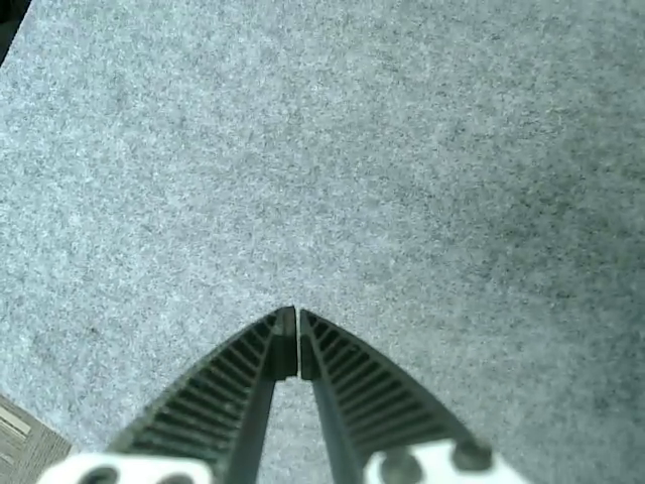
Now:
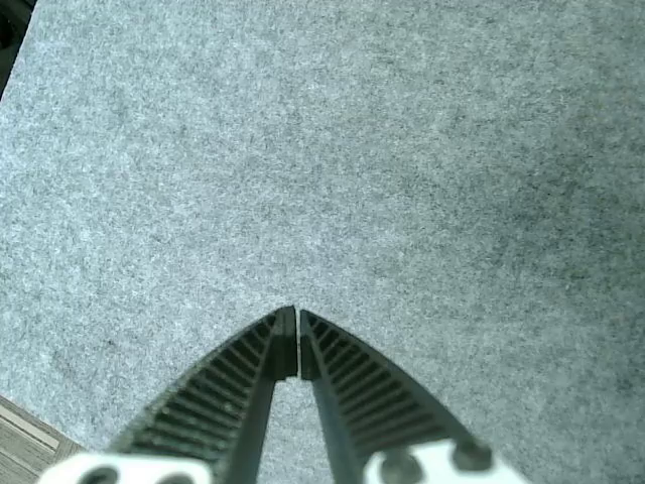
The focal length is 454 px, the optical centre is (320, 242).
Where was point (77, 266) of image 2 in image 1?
[64, 251]
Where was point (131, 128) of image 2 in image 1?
[129, 115]
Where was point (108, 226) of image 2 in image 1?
[99, 212]
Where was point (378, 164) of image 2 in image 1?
[375, 171]
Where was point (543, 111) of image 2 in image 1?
[541, 131]
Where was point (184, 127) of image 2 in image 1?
[184, 118]
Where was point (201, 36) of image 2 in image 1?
[207, 28]
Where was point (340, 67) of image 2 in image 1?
[344, 70]
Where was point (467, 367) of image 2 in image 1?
[449, 377]
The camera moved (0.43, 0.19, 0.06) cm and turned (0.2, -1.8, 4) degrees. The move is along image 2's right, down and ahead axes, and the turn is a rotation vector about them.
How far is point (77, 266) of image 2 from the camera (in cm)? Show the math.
Match in image 1: (64, 251)
Lens distortion: small
Corrected for the turn = (64, 251) rotated by (-0.2, 1.8, -4) degrees = (84, 269)
Parallax in x = 84 - 77 = 7 px, too small to triangulate
Depth by eye ≈ 33.2 cm
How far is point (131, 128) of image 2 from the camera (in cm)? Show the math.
Match in image 1: (129, 115)
Lens distortion: small
Corrected for the turn = (129, 115) rotated by (-0.2, 1.8, -4) degrees = (138, 131)
Parallax in x = 138 - 131 = 7 px, too small to triangulate
Depth by eye ≈ 32.5 cm
